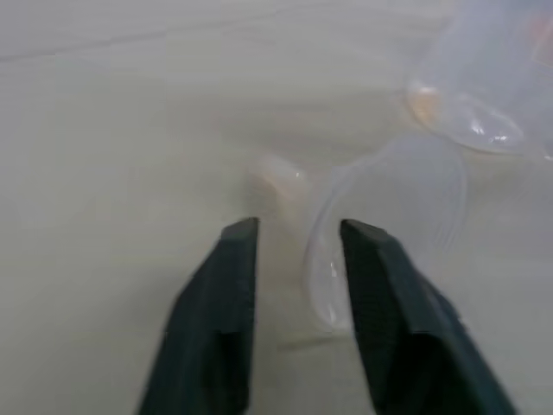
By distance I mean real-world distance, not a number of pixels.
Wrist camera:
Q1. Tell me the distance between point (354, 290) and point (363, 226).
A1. About 1.7 centimetres.

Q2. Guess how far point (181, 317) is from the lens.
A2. Approximately 6.3 centimetres.

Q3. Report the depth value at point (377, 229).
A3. Approximately 8.7 centimetres.

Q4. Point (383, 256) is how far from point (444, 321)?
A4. The distance is about 1.7 centimetres.

